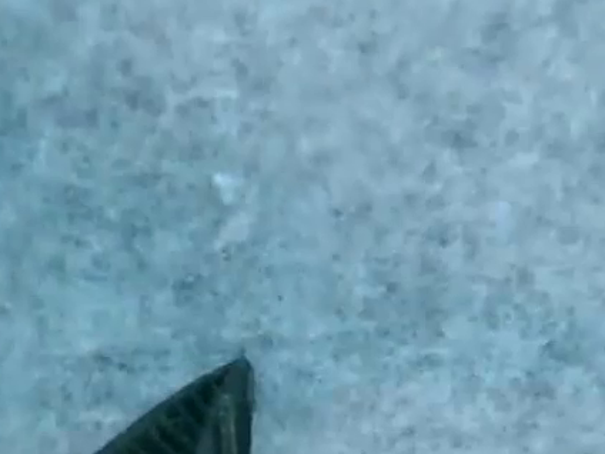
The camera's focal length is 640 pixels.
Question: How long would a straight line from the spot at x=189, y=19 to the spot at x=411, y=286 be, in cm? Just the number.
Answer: 5.8

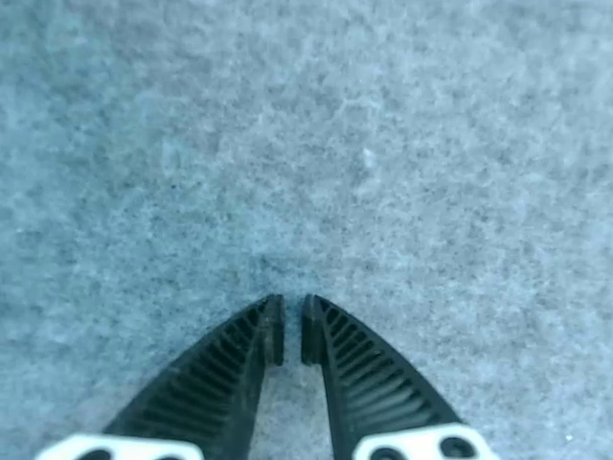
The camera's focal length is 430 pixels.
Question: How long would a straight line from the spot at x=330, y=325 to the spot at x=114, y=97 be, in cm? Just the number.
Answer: 7.8

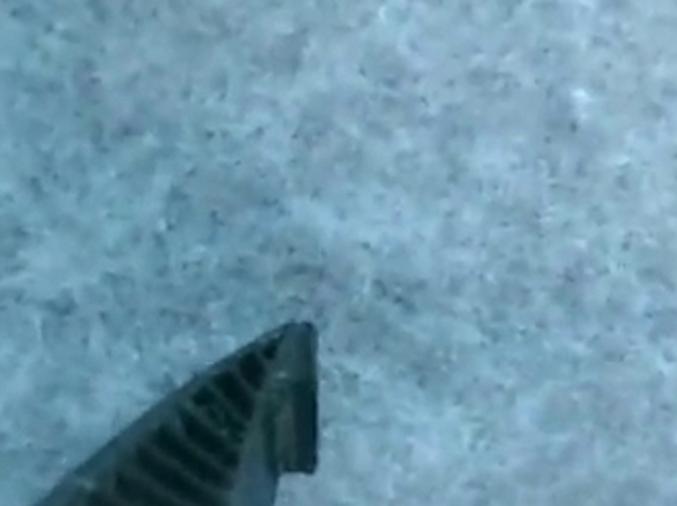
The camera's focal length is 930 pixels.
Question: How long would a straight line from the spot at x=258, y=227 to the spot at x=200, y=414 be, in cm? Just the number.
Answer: 3.7

